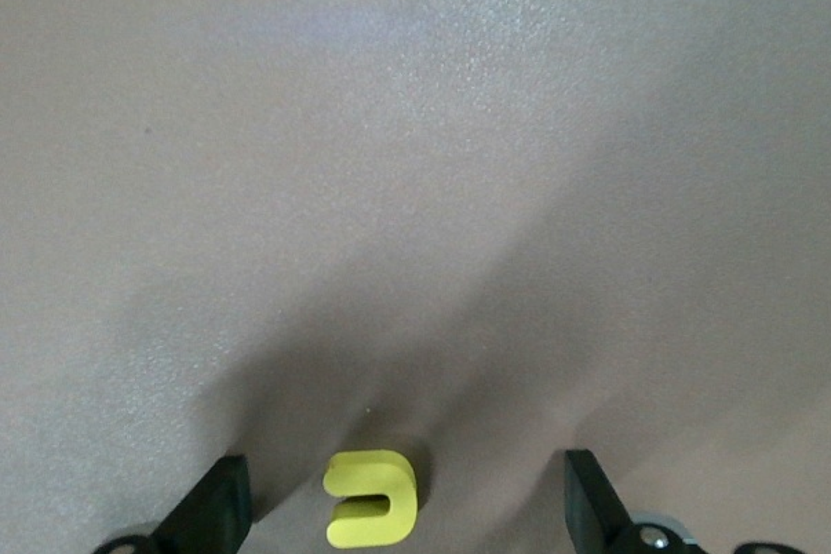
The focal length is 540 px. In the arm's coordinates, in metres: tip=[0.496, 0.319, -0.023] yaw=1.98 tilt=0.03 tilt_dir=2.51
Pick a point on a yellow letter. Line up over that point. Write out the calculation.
Yellow letter: at (370, 499)
Going straight down, the gripper lands at: (408, 459)
Gap right in the picture ≈ -0.010 m
Gap up in the picture ≈ -0.003 m
Picture right, in the arm's axes = (cos(yaw), sin(yaw)) = (cos(1.98), sin(1.98)) = (-0.398, 0.917)
Picture up, in the arm's axes = (-sin(yaw), cos(yaw)) = (-0.917, -0.398)
Move = gap right * picture right + gap up * picture up = -0.010 * (-0.398, 0.917) + (-0.003) * (-0.917, -0.398) = (0.007, -0.008) m
New position = tip + move = (0.496, 0.319) + (0.007, -0.008) = (0.503, 0.311) m
Length of the move = sqrt(0.007^2 + (-0.008)^2) = 0.011 m
Lined up already (within 0.02 m)? 0.011 < 0.02, so yes
